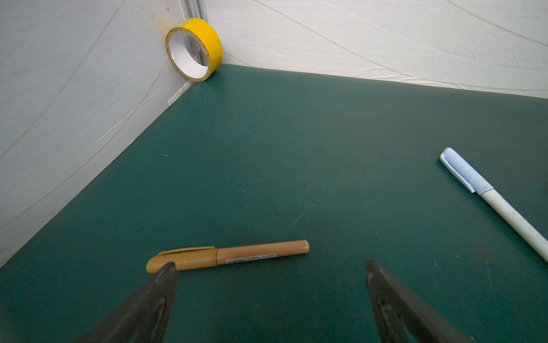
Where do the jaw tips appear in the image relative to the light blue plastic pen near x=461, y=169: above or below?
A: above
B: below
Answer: B: below
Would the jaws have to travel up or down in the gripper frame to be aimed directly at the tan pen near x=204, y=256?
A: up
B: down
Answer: B: down
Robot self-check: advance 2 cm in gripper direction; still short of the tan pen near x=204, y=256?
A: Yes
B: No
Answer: A: Yes
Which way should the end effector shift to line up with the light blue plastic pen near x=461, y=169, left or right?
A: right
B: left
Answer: A: right
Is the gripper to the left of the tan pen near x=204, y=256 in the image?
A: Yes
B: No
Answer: B: No
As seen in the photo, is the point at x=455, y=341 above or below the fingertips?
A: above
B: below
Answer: B: below
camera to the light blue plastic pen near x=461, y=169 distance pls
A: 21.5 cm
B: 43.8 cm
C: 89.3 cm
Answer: A: 21.5 cm
